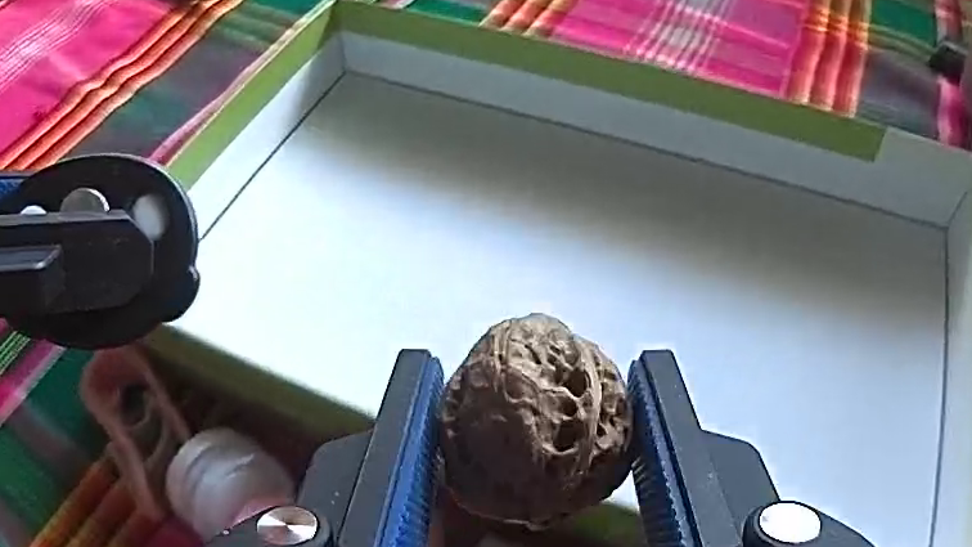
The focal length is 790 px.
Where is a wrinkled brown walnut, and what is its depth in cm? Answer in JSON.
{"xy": [535, 412], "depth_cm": 10.0}
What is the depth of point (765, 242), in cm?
24.8
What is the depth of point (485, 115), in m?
0.29
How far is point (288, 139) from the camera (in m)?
0.28
